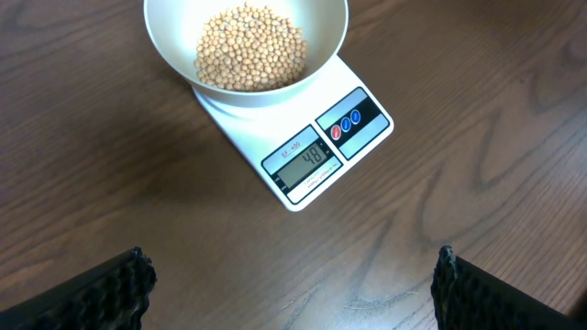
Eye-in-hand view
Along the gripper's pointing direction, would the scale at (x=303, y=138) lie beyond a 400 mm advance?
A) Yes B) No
B
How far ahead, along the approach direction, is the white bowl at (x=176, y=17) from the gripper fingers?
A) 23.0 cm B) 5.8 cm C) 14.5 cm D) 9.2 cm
A
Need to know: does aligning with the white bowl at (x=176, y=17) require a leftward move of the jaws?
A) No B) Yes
B
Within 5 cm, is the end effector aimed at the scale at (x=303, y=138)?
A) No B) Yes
B
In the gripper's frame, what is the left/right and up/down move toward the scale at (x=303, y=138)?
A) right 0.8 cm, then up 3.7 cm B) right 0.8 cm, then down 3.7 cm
B
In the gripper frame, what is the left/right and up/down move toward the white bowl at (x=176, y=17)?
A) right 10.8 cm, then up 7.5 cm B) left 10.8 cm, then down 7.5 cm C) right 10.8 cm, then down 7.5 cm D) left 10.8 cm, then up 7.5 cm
D
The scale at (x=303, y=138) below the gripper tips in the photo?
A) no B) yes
A
